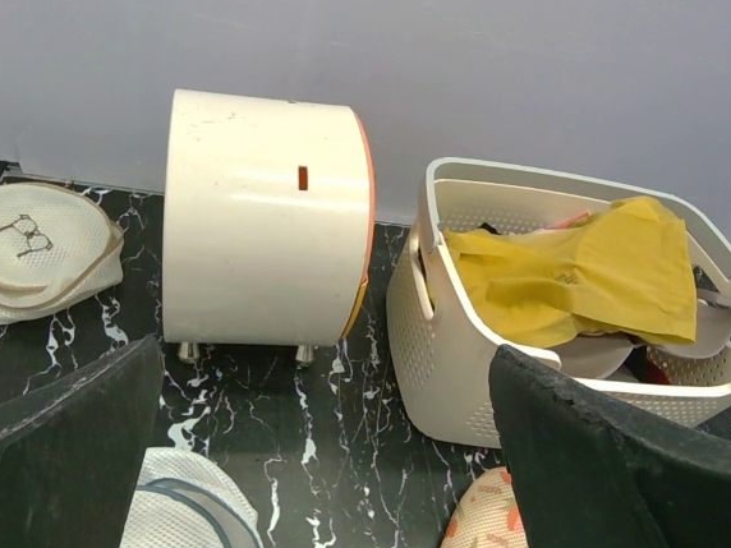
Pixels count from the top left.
### Tell me the distance from the viewpoint to pixel x=450, y=245. A rough figure will do. Use a full sentence.
The estimated depth of pixel x=450, y=245 from the camera is 23 in.

### If I drew a straight line from pixel x=251, y=414 to pixel x=450, y=245, how long would it be? A rough figure will do. Use a full sentence.
The distance of pixel x=251, y=414 from pixel x=450, y=245 is about 11 in.

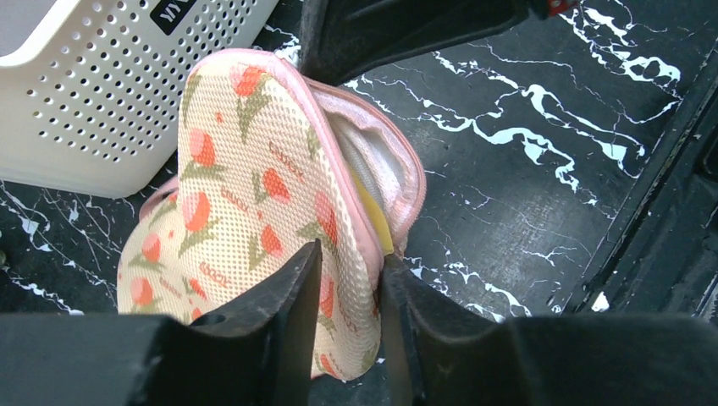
### Tell me the distance from the viewpoint to pixel x=412, y=30. A rough figure will do. Use a full sentence.
The estimated depth of pixel x=412, y=30 from the camera is 5 in.

### If I drew a straight line from pixel x=669, y=200 to pixel x=412, y=30, how long would it be? A rough figure will do. Use a full sentence.
The distance of pixel x=669, y=200 from pixel x=412, y=30 is about 11 in.

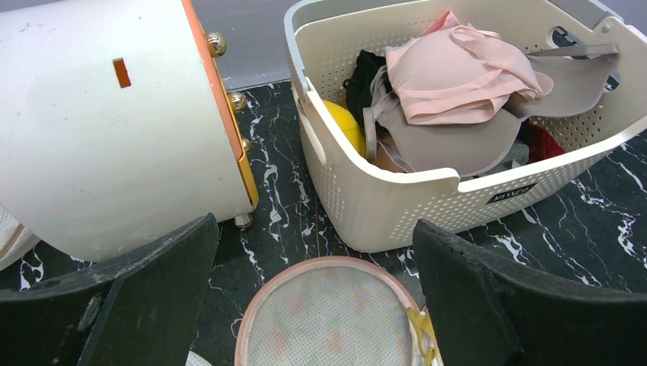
### Tell me the distance from the viewpoint to pixel x=564, y=162. A rough figure will do. Use a full sentence.
The estimated depth of pixel x=564, y=162 from the camera is 12 in.

### If I drew a straight line from pixel x=564, y=162 to pixel x=545, y=93, how long would it be? A rough figure will do. Use a full sentence.
The distance of pixel x=564, y=162 from pixel x=545, y=93 is about 4 in.

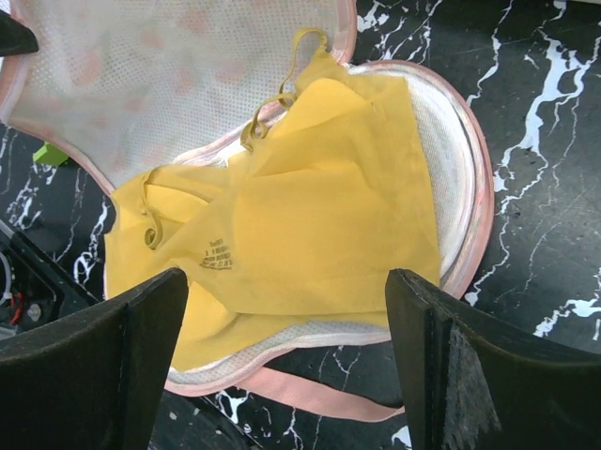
### Tell me the distance from the viewpoint to pixel x=334, y=185. A rough figure will do. Use a full sentence.
The estimated depth of pixel x=334, y=185 from the camera is 10 in.

### If I drew a straight line from pixel x=334, y=185 to pixel x=585, y=264, how long would it be? A rough figure will do. Use a full sentence.
The distance of pixel x=334, y=185 from pixel x=585, y=264 is about 6 in.

